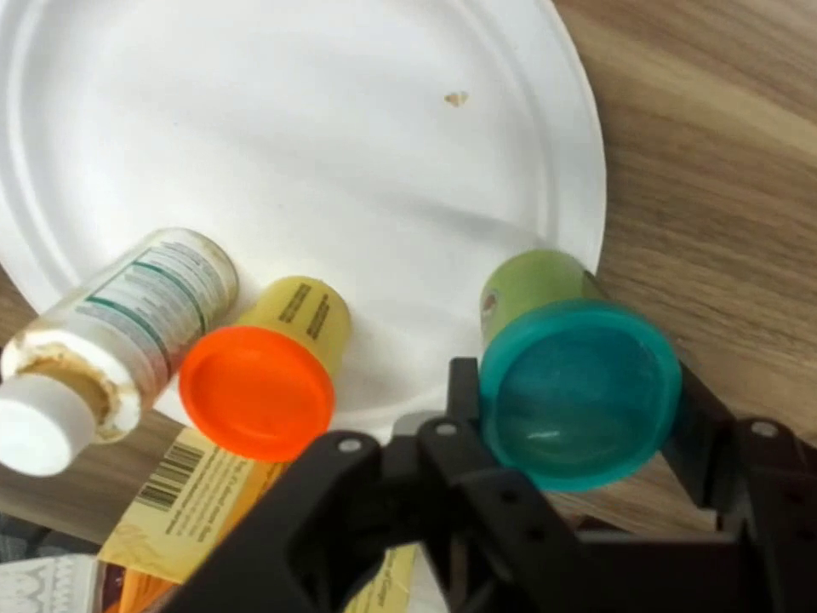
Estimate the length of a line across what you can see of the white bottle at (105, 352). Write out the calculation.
True span ≈ 4.1 cm
Opposite edges: (64, 298), (148, 409)
Span in pixels = √((148 − 64)² + (409 − 298)²) = 139 px
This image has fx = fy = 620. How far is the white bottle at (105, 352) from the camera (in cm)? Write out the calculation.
Distance = focal length × true span / span in pixels = 620 × 4.1 / 139 = 18.3 cm
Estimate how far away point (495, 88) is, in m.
0.195
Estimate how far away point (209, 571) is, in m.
0.087
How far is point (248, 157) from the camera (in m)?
0.217
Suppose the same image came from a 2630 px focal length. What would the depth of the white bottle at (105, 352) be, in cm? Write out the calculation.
Distance = focal length × true span / span in pixels = 2630 × 4.1 / 139 = 77.6 cm
